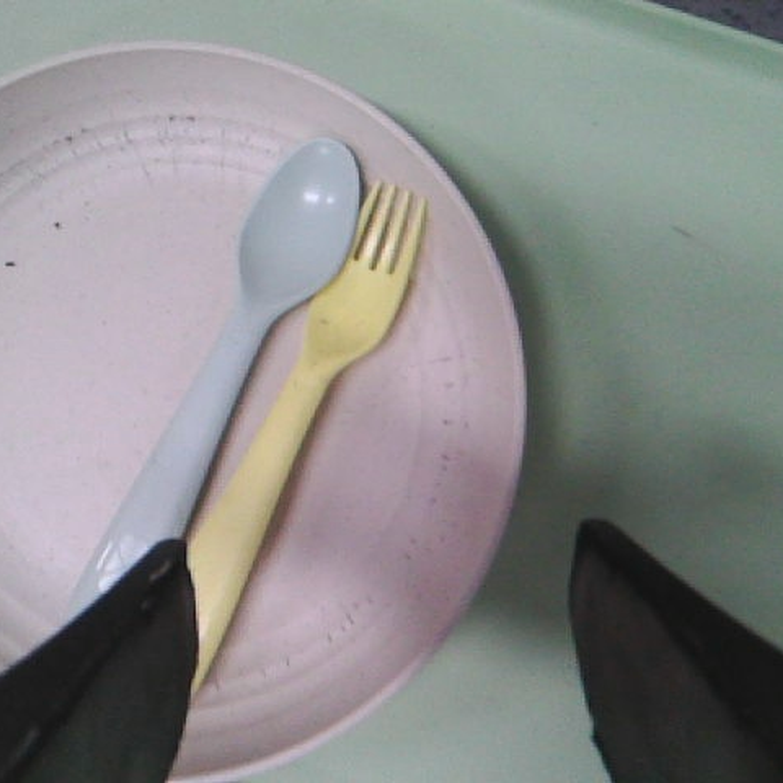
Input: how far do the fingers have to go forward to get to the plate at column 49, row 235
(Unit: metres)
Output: 0.153 metres
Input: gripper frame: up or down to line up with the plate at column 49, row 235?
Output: up
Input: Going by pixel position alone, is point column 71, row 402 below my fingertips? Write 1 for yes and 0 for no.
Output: 0
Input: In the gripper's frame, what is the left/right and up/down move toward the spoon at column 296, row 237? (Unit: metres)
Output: left by 0.029 metres, up by 0.023 metres
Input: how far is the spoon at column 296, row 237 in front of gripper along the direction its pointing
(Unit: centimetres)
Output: 14.9 centimetres
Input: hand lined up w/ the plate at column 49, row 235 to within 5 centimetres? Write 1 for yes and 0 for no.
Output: 0
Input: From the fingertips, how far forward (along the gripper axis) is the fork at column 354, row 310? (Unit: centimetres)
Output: 13.4 centimetres
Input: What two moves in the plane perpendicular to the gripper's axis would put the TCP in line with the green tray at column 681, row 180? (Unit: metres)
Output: right by 0.094 metres, up by 0.037 metres
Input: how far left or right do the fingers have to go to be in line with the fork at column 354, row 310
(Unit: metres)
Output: left by 0.011 metres
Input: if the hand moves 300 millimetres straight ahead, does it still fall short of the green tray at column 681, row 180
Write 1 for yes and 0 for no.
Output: 0
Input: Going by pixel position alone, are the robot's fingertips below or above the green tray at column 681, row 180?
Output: below
